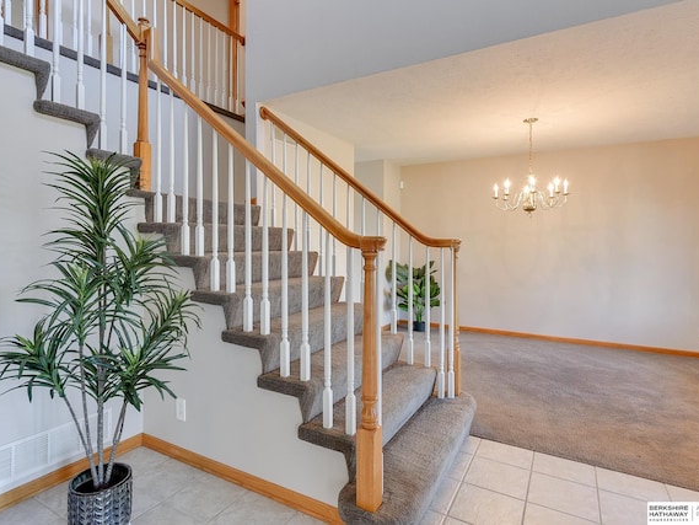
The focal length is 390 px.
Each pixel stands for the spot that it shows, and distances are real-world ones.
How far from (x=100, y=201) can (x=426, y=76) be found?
2187 mm

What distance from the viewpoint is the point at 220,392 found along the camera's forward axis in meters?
2.03

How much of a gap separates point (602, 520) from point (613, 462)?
555mm

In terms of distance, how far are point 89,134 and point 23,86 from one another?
0.33m

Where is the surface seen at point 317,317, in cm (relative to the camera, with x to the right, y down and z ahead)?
(-19, 33, 231)

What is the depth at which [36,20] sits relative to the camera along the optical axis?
304 centimetres

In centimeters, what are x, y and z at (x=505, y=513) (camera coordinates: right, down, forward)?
(72, 116, 180)

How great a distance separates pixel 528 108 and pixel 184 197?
2848mm

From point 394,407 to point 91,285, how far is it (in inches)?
58.3

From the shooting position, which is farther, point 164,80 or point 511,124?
point 511,124

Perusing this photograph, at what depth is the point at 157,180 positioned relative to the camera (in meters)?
2.27

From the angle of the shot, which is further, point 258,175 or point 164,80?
point 258,175

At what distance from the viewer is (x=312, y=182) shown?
365 cm

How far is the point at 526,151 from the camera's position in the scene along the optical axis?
4.90 m

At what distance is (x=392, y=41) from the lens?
260 cm

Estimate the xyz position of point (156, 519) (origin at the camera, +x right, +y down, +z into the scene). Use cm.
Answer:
(-88, 117, 175)

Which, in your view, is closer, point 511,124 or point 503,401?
point 503,401

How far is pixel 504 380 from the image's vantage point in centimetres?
349

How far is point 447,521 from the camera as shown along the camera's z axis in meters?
1.75

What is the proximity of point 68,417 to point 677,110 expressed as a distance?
16.3 feet

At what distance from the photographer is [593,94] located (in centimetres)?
298

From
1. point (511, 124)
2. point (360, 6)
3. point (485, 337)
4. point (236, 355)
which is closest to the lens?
point (236, 355)

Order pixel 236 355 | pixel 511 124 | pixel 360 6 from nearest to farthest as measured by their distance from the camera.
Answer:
pixel 236 355 → pixel 360 6 → pixel 511 124
